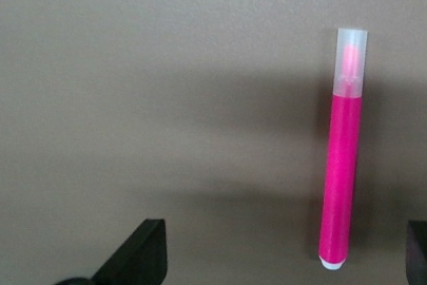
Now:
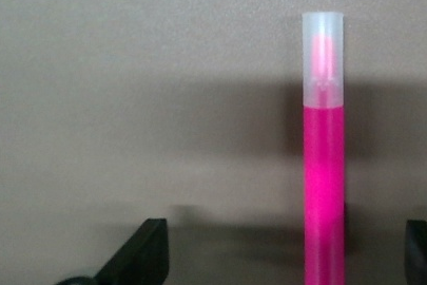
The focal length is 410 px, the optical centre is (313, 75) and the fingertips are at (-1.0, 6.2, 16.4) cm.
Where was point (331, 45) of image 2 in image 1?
[357, 54]
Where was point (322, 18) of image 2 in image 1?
[352, 33]
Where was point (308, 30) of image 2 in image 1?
[341, 41]
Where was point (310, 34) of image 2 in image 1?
[343, 45]
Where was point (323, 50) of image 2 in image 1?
[351, 57]
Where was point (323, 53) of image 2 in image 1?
[350, 60]
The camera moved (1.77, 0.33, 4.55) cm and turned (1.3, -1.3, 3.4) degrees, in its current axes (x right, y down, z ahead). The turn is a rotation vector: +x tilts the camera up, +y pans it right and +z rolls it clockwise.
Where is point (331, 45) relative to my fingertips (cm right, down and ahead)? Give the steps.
Match in image 1: (357, 54)
Lens distortion: small
Without the rotation = (357, 54) rotated by (-1.3, 1.3, -3.4) degrees = (365, 60)
Shift in x = 365 - 331 = 34 px
Pixels from centre = 365 - 313 = 52 px
Depth = (focal length * move right - pixels from centre * move ahead) / shift = (410 * 1.77 - 52 * 4.55) / 34 = (725.7 - 236.6) / 34 = 489.1 / 34 = 14.4 cm
Right of the camera = (x - centre x) * depth / focal length = (331 - 313) * 14.4 / 410 = 0.6 cm
Down from the camera = (y - centre y) * depth / focal length = (45 - 75) * 14.4 / 410 = -1.1 cm
From the fingertips = (right, down, depth) - fingertips = (0.6, -1.1, 14.4) - (-1.0, 6.2, 16.4) = (1.6, -7.3, -2.0) cm
Would closing now pinch that exact spot? no
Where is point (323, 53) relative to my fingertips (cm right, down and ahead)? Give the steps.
Match in image 1: (350, 60)
Lens distortion: small
Without the rotation = (350, 60) rotated by (-1.3, 1.3, -3.4) degrees = (359, 67)
Shift in x = 359 - 323 = 36 px
Pixels from centre = 359 - 313 = 46 px
Depth = (focal length * move right - pixels from centre * move ahead) / shift = (410 * 1.77 - 46 * 4.55) / 36 = (725.7 - 209.3) / 36 = 516.4 / 36 = 14.3 cm
Right of the camera = (x - centre x) * depth / focal length = (323 - 313) * 14.3 / 410 = 0.3 cm
Down from the camera = (y - centre y) * depth / focal length = (53 - 75) * 14.3 / 410 = -0.8 cm
From the fingertips = (right, down, depth) - fingertips = (0.3, -0.8, 14.3) - (-1.0, 6.2, 16.4) = (1.3, -7.0, -2.1) cm
Would closing now pinch that exact spot? no
